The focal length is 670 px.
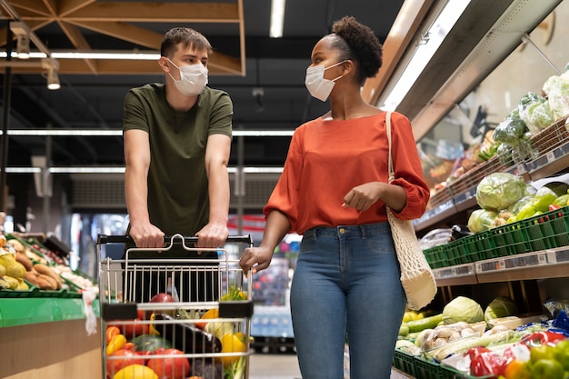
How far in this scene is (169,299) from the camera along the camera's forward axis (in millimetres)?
2010

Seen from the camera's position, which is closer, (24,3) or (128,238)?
(128,238)

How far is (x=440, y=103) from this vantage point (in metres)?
5.10

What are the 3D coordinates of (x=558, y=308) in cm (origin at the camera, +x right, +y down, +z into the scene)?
(123, 53, 300)

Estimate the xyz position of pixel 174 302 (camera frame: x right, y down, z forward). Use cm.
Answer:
(-33, 34, 201)

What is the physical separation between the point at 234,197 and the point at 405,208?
15623 mm

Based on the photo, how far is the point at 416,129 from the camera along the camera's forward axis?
5703 millimetres

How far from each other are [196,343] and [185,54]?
49.0 inches

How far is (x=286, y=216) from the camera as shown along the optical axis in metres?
2.37

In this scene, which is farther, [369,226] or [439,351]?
[439,351]

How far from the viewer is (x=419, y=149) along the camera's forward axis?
6262mm

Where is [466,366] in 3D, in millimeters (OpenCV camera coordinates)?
(643, 625, 2357)

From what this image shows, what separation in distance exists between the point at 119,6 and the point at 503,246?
5.08 meters

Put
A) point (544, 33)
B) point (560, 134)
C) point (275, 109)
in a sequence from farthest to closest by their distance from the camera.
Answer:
point (275, 109) > point (544, 33) > point (560, 134)

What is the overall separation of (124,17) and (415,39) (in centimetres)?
387

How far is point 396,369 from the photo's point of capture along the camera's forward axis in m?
3.33

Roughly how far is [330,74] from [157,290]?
0.96m

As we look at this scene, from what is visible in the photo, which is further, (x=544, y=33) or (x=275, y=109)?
(x=275, y=109)

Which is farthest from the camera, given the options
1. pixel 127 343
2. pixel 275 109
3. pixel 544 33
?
pixel 275 109

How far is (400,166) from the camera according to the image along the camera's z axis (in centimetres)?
218

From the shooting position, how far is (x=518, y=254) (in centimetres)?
271

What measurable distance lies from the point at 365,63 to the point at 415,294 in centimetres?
86

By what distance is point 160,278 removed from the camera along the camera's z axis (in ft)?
7.95
